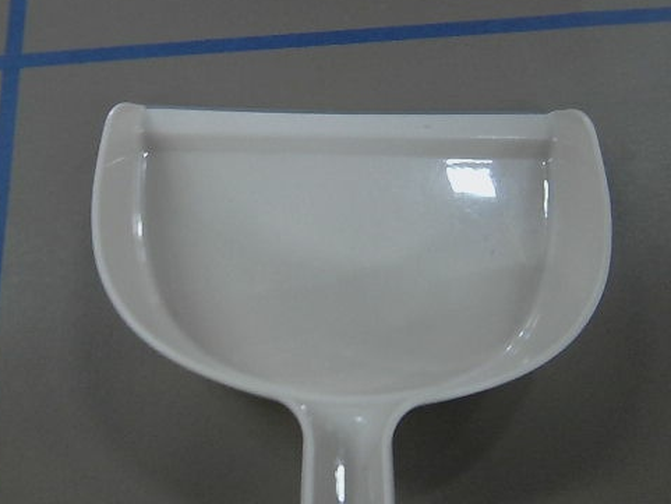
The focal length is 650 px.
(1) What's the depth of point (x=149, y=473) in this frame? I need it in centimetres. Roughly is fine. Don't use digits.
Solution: Twenty-eight centimetres
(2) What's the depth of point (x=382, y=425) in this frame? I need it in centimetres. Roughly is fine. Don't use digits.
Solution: Twenty-five centimetres
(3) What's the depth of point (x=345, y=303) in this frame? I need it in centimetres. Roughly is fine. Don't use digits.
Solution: Thirty-one centimetres
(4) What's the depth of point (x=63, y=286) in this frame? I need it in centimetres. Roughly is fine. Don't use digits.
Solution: Thirty-one centimetres
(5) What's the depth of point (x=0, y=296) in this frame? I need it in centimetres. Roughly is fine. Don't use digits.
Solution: Thirty-one centimetres
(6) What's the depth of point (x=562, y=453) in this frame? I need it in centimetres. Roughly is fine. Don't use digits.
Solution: Thirty centimetres
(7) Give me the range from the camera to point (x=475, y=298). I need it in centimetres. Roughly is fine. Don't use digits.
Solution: Thirty-one centimetres
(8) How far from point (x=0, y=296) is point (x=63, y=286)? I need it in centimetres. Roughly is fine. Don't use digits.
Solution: Three centimetres
